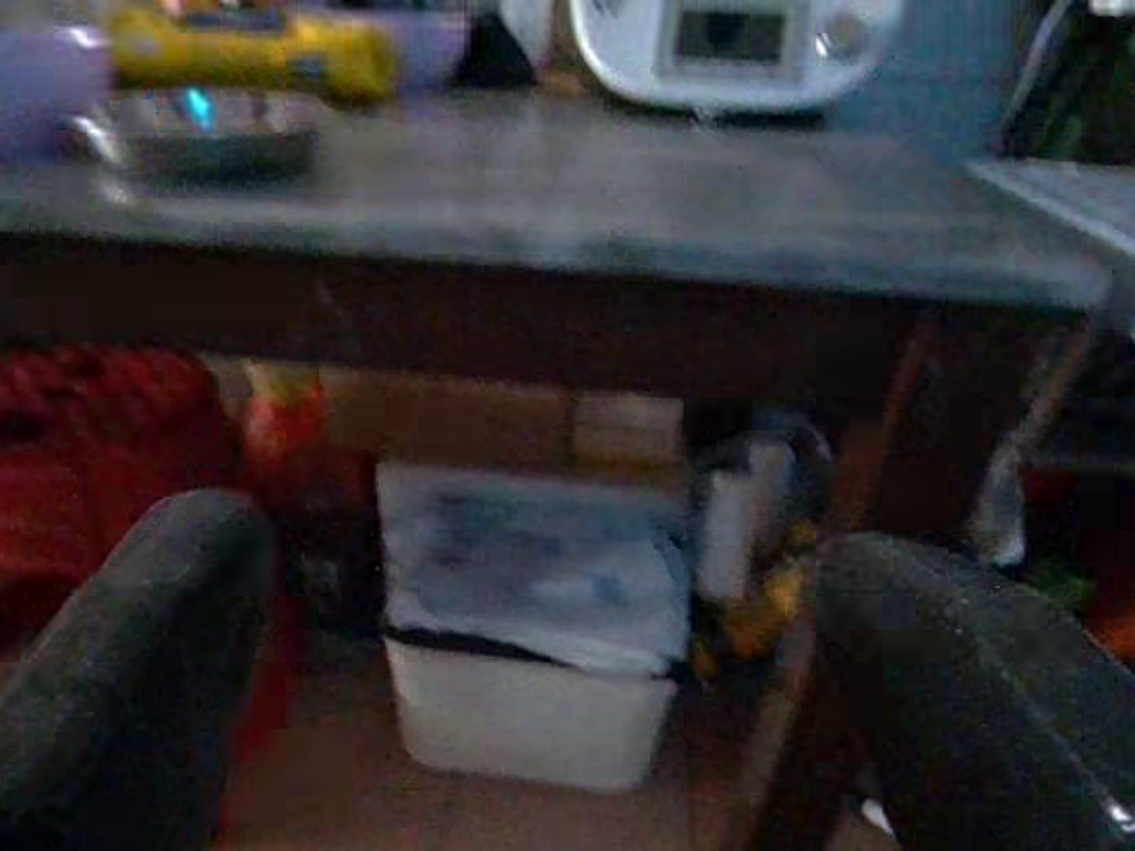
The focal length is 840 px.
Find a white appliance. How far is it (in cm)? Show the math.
Location: (707, 56)
Opposite edges: (583, 57), (881, 57)
Apparent span = 881 - 583 = 298 px
Actual span ~ 24.9 cm
Distance from the camera = focal length * actual span / apparent span = 840 * 24.9 / 298 = 70.2 cm
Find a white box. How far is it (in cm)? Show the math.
Location: (496, 715)
Opposite edges: (399, 700), (657, 740)
Apparent span = sqrt((657 - 399)**2 + (740 - 700)**2) = 261 px
Actual span ~ 28.7 cm
Distance from the camera = focal length * actual span / apparent span = 840 * 28.7 / 261 = 92.4 cm
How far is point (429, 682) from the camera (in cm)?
90.3
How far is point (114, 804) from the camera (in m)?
0.06
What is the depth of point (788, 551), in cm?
92.9
